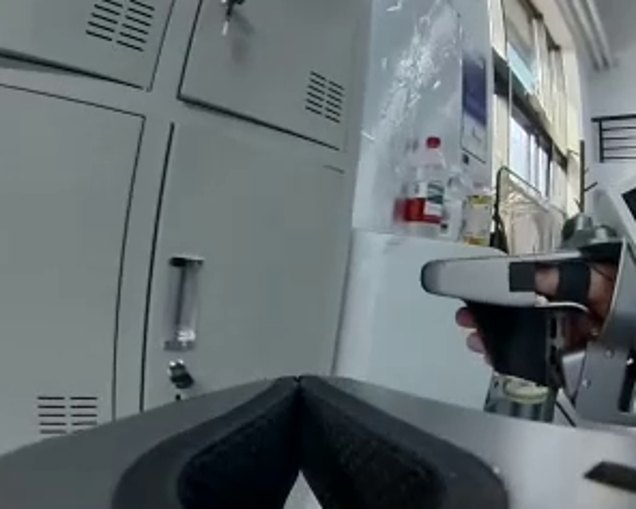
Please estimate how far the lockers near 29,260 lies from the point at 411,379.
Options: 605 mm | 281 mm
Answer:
605 mm
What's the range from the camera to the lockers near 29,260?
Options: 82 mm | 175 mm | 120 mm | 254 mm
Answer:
254 mm
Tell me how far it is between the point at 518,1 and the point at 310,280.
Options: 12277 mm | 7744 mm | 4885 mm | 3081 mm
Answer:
4885 mm
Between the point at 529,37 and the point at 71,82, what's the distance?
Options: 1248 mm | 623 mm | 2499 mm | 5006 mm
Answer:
5006 mm
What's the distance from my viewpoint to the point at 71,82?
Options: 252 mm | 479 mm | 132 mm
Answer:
252 mm
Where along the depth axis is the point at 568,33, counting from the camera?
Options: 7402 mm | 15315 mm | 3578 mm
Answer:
3578 mm
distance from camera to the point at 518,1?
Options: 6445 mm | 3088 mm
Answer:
3088 mm
